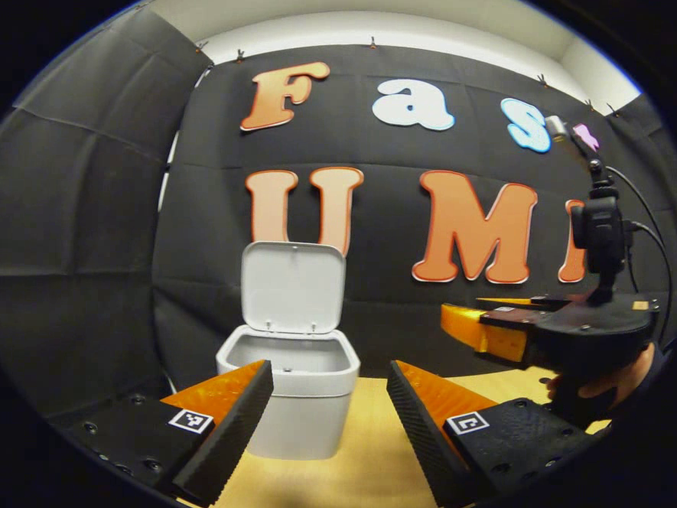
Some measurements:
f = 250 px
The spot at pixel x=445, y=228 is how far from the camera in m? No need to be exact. The spot at pixel x=445, y=228 sits about 0.59m away.
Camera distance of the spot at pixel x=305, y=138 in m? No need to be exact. The camera is 0.66m from the spot at pixel x=305, y=138.
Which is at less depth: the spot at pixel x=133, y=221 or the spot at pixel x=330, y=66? The spot at pixel x=133, y=221 is closest.
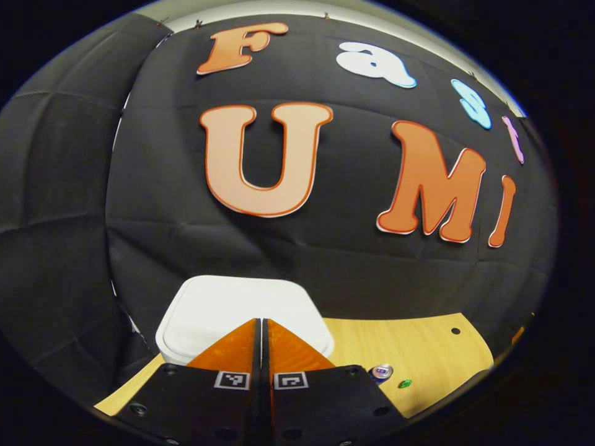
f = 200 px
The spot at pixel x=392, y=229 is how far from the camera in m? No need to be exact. The spot at pixel x=392, y=229 sits about 0.48m away.
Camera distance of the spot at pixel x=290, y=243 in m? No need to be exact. The camera is 0.52m from the spot at pixel x=290, y=243.
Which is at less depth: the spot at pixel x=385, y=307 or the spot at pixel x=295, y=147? The spot at pixel x=295, y=147 is closest.
